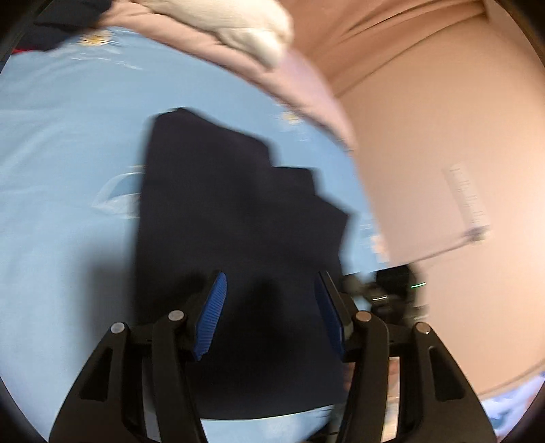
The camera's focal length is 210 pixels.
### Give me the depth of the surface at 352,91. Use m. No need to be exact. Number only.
1.12

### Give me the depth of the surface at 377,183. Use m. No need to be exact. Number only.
1.03

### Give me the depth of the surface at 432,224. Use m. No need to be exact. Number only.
0.82

